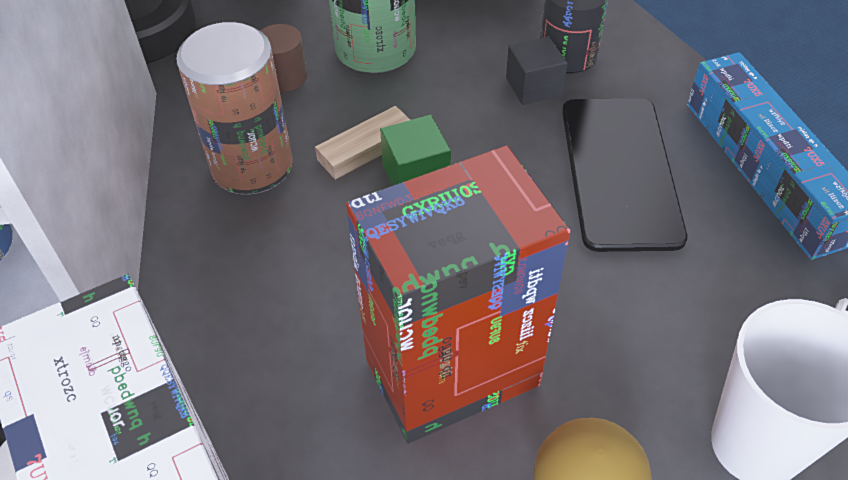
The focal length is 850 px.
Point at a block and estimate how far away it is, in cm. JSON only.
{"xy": [536, 70], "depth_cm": 70.5}
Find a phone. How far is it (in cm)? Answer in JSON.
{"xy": [622, 176], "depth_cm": 66.9}
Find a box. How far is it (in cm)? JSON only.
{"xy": [456, 288], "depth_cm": 42.8}
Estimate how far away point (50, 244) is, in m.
0.457
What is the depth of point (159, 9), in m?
0.766
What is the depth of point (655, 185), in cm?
66.3
